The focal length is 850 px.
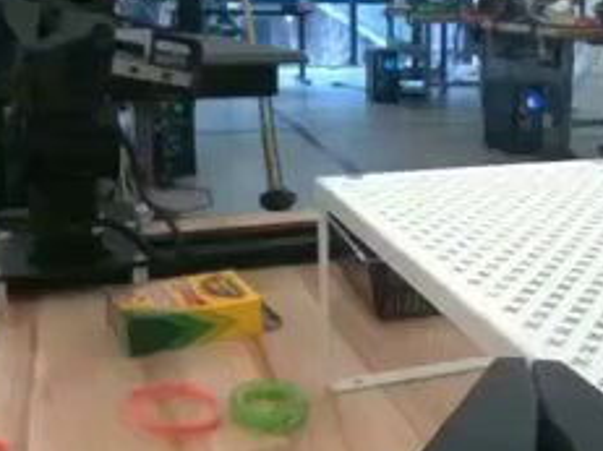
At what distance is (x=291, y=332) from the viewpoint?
63.6cm

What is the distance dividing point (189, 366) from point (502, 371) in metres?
0.506

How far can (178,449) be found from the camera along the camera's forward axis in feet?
1.591

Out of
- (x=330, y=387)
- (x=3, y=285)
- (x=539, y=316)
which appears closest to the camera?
(x=539, y=316)

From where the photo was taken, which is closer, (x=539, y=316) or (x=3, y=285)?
(x=539, y=316)

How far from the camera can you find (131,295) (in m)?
0.640

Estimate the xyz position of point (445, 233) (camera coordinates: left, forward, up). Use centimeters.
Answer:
(-6.9, 39.7, -0.4)

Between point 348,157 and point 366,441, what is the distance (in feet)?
11.264

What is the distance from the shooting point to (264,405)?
1.722ft

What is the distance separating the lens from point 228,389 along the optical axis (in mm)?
552

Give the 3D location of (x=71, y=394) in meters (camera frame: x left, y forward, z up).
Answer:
(0.138, 0.556, -0.106)

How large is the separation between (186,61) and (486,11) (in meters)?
4.347

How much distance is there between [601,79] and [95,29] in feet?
14.440

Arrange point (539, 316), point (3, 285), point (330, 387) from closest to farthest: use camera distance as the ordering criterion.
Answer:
point (539, 316)
point (330, 387)
point (3, 285)

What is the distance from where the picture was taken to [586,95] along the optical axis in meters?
4.532

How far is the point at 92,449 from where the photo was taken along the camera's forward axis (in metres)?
0.491

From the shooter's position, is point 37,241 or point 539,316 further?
point 37,241

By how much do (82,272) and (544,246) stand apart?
0.457 m

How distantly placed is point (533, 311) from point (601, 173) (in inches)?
9.83

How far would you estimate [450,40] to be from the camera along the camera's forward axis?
501.0 cm

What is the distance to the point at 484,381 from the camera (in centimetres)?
9.6

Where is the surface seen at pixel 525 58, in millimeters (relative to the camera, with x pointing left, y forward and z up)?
(-1235, 4534, 918)
